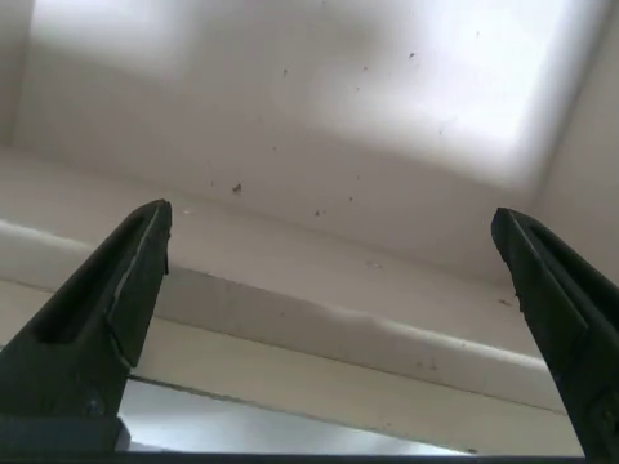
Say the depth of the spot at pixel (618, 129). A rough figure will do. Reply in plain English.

In camera coordinates, the spot at pixel (618, 129) has a depth of 22 cm.

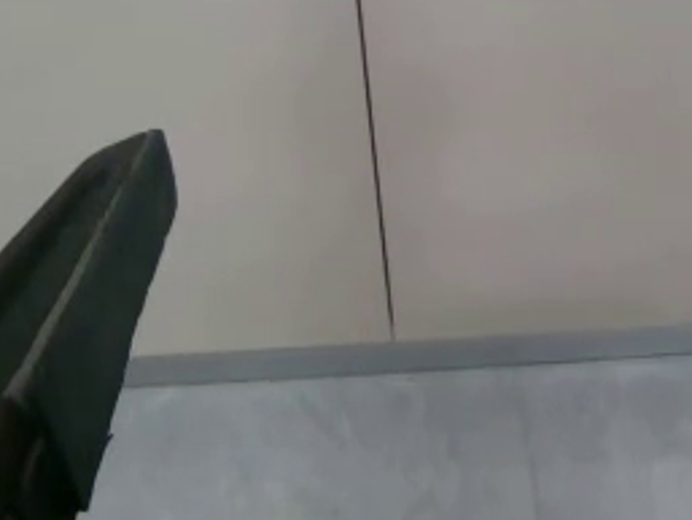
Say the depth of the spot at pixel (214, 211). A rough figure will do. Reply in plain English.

In camera coordinates, the spot at pixel (214, 211) has a depth of 72 cm.

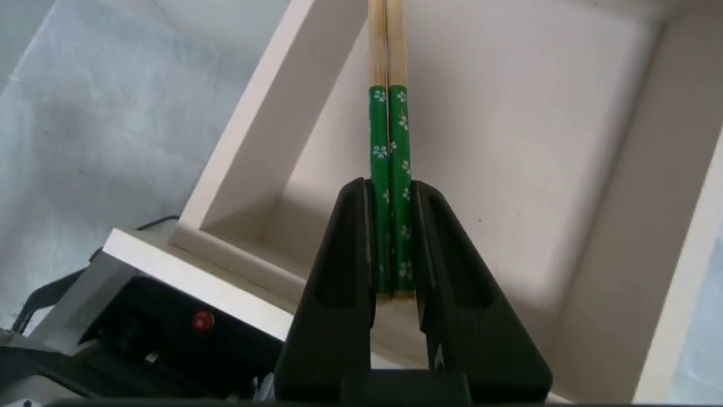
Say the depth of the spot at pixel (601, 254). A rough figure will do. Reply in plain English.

In camera coordinates, the spot at pixel (601, 254) has a depth of 35 cm.

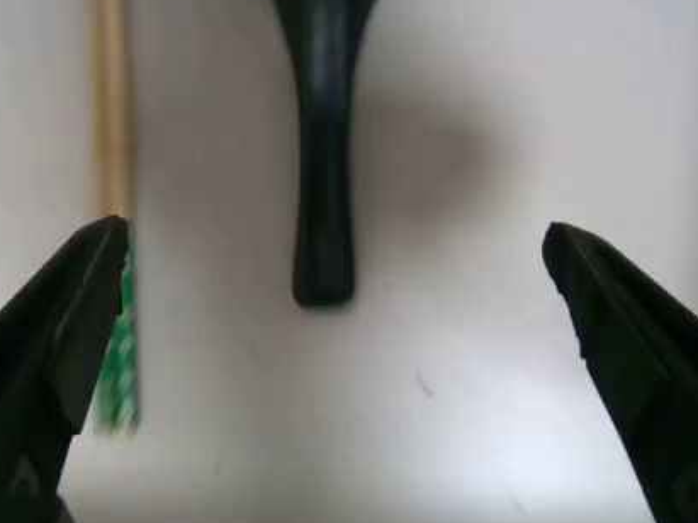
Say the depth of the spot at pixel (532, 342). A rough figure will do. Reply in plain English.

In camera coordinates, the spot at pixel (532, 342) has a depth of 20 cm.

